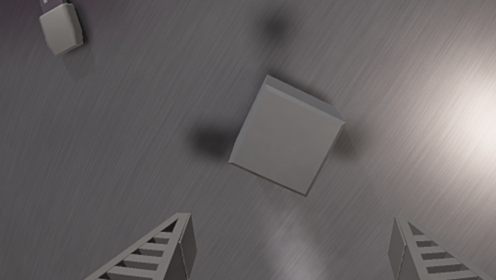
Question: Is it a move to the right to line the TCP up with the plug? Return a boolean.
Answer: False

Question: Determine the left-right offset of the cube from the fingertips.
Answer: Left: 0.2 cm.

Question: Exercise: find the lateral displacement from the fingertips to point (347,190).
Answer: Right: 2.6 cm.

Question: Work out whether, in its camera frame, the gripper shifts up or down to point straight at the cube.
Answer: Up.

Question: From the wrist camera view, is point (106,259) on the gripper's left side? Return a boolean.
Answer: True

